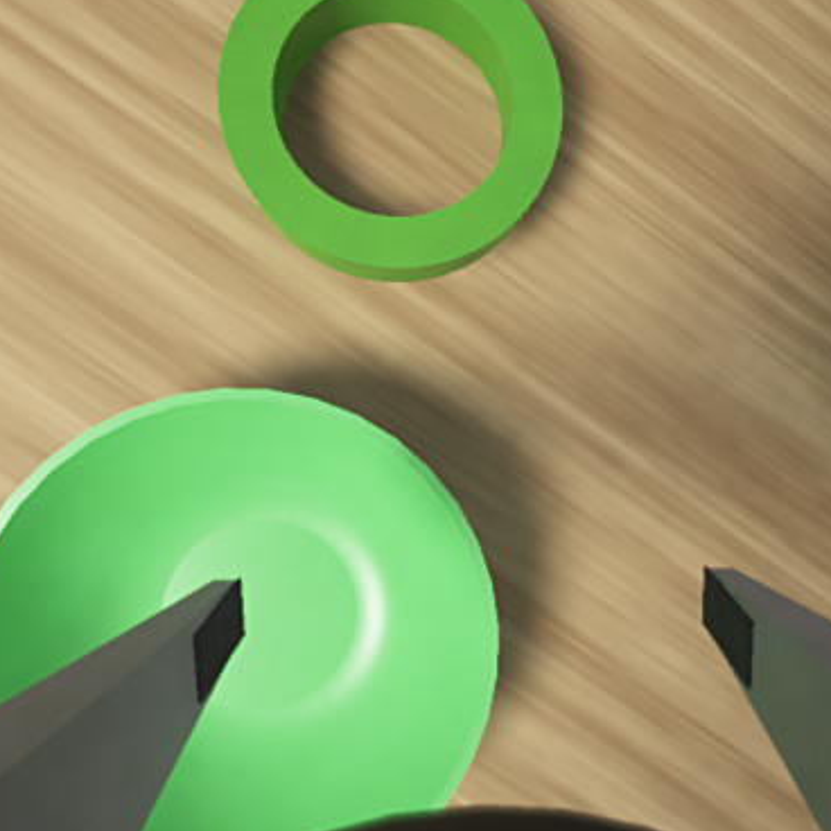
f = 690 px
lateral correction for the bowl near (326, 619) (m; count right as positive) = -0.048
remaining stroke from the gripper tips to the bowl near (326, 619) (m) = 0.083
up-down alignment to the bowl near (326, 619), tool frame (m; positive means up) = -0.045
